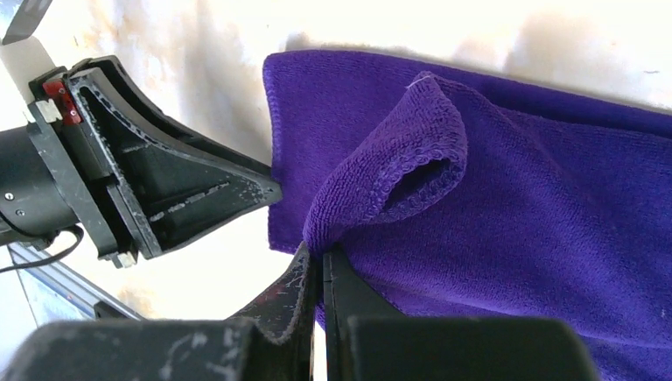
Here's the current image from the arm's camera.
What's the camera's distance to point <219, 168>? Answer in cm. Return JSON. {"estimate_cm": 20.6}
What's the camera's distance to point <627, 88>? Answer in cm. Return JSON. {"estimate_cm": 15.2}
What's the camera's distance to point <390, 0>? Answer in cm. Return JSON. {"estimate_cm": 18.0}
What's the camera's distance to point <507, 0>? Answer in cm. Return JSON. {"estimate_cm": 15.9}
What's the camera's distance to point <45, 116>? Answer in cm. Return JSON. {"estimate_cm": 16.2}
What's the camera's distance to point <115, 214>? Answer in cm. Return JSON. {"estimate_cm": 19.4}
